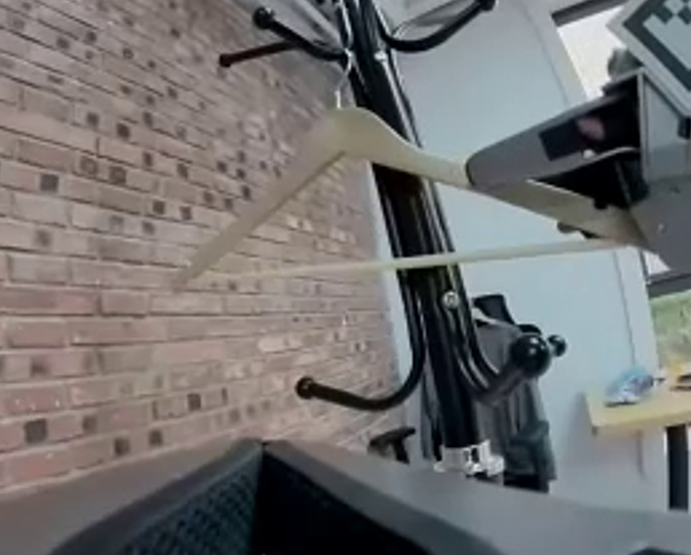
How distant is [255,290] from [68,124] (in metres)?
0.681

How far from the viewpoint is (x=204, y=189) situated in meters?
1.046

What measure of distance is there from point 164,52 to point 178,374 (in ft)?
2.959

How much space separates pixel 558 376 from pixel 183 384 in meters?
1.536

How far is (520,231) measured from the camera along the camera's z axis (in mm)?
1838

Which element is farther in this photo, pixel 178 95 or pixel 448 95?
pixel 448 95

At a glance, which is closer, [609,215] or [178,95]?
[609,215]

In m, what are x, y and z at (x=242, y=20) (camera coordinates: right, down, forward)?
(-0.379, -1.035, 1.399)

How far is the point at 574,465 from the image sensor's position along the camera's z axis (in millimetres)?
1628

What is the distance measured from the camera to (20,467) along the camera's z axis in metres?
0.516

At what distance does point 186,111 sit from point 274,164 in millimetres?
415

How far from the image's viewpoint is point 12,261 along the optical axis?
22.11 inches

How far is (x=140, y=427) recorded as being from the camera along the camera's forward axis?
2.462 ft

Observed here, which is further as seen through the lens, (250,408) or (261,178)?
(261,178)

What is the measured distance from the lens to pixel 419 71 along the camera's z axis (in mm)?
2108

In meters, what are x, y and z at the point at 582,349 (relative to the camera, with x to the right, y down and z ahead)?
(1.010, 0.309, 1.655)

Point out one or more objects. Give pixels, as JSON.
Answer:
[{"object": "hanger", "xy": [352, 132]}]

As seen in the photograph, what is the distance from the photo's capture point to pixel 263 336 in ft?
3.831
